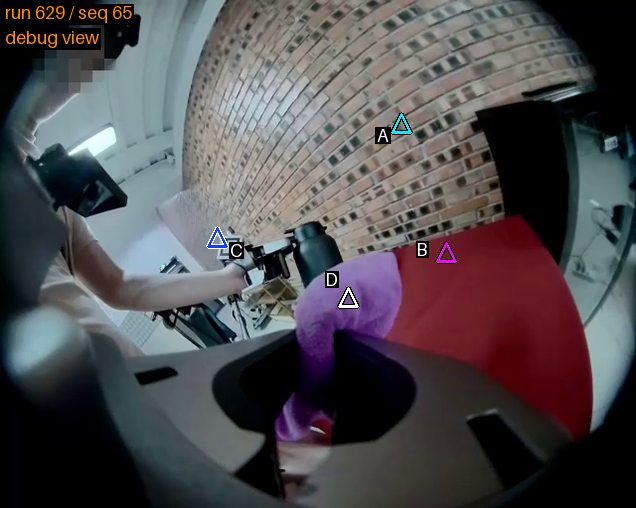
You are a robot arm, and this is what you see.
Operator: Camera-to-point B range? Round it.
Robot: 36 centimeters.
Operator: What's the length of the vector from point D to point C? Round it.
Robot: 260 centimeters.
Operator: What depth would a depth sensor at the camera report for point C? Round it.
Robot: 212 centimeters.
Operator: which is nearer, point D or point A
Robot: Point D.
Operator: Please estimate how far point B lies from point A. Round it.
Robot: 50 centimeters.
